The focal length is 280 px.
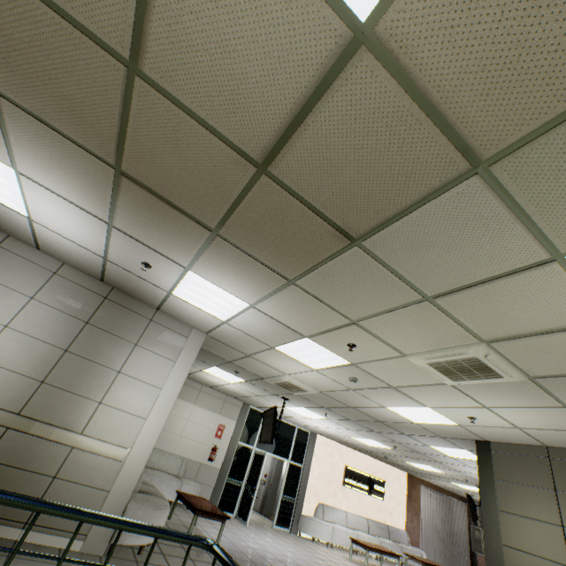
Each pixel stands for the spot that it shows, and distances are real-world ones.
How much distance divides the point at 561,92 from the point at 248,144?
1693 mm

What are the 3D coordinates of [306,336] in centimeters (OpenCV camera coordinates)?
(36, 82, 435)

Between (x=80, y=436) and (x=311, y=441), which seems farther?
(x=311, y=441)

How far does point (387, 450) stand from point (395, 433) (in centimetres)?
320

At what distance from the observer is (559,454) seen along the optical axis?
5.05 metres

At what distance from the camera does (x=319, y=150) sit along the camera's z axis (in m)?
1.89

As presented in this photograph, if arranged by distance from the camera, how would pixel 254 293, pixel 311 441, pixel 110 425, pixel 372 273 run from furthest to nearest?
1. pixel 311 441
2. pixel 110 425
3. pixel 254 293
4. pixel 372 273

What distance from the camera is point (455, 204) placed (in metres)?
1.93

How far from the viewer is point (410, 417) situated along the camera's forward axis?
6.21 metres

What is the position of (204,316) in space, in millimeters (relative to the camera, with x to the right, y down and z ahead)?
(-1330, 564, 4809)

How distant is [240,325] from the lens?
4715mm

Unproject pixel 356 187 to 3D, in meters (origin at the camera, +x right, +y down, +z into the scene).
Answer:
(0.53, -0.68, 2.03)

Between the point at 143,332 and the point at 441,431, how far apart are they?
6.65 m

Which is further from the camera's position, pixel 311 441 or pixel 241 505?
pixel 311 441

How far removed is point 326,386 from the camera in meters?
6.06

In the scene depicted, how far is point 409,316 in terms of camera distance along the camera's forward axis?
10.3ft

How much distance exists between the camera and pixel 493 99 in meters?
1.42

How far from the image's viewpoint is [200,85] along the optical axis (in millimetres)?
1764

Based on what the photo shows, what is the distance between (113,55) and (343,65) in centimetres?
144

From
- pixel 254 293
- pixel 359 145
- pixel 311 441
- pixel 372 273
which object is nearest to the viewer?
pixel 359 145

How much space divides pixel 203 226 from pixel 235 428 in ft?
30.4

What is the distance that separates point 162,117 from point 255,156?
27.9 inches

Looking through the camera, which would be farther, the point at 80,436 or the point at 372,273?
the point at 80,436
